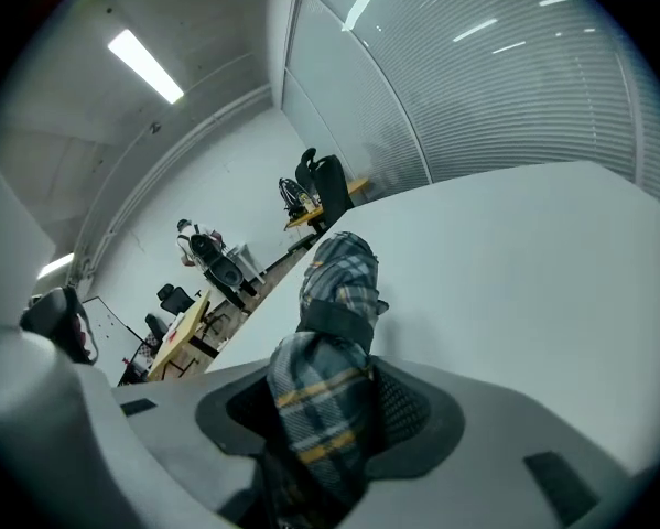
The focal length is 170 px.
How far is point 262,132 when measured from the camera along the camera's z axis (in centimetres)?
215.8

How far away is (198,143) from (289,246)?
2.376 m

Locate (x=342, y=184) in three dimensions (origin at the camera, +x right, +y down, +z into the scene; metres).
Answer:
(0.055, -0.370, 0.730)

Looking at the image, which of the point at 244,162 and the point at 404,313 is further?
the point at 244,162

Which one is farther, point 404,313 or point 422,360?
point 404,313

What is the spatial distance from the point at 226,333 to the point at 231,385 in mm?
2509

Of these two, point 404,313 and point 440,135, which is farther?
point 440,135

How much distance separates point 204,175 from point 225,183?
40.3 cm

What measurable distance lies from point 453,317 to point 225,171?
125.27 inches

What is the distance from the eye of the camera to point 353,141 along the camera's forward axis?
134.1 centimetres

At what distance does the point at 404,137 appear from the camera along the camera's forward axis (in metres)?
0.862

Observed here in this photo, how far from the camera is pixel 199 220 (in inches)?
94.68

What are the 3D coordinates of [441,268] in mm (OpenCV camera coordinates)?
(160, 5, 213)

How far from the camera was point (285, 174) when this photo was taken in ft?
8.139

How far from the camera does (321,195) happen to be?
101.9 cm

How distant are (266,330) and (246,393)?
291mm

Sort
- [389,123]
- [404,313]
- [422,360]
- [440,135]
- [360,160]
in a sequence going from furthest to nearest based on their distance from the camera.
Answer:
[360,160] → [389,123] → [440,135] → [404,313] → [422,360]

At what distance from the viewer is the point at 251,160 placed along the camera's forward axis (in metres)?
2.283

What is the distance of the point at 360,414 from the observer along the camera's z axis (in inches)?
2.54

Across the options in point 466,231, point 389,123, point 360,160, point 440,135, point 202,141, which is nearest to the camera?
point 466,231

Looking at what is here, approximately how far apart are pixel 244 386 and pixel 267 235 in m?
2.978

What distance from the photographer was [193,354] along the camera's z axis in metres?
2.096

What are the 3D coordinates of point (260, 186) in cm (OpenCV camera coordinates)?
(-112.5, -126.5, 247.0)
